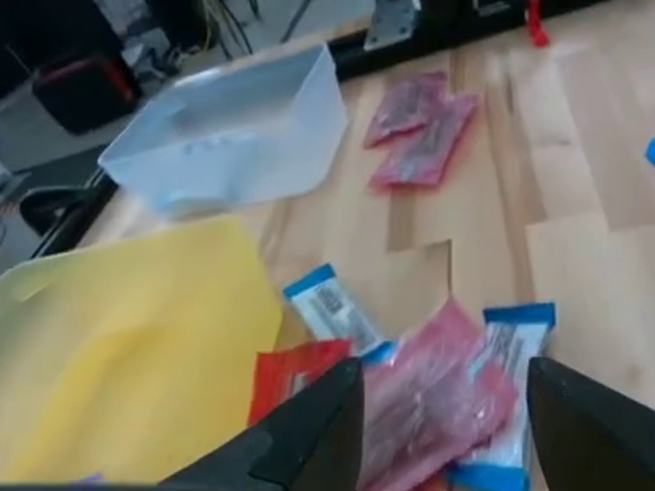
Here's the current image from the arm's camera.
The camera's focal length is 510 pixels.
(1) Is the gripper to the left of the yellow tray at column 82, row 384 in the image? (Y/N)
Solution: N
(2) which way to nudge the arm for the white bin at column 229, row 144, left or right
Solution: Left
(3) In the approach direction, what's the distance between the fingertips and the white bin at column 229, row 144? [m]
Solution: 0.294 m
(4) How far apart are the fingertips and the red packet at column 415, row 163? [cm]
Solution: 27.7 cm
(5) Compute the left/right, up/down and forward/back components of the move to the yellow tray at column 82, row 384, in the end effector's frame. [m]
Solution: Left 0.217 m, down 0.115 m and forward 0.191 m
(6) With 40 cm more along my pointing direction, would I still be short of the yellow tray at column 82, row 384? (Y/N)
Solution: N
